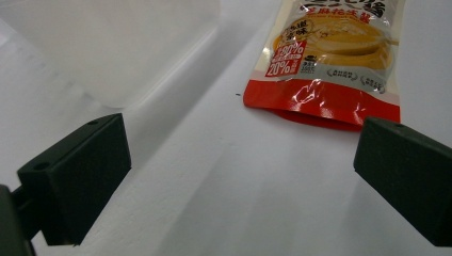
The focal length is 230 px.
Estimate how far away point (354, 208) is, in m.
0.119
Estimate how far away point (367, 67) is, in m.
0.140
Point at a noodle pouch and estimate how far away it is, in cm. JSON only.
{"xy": [324, 64], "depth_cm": 14.4}
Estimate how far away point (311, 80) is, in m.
0.141
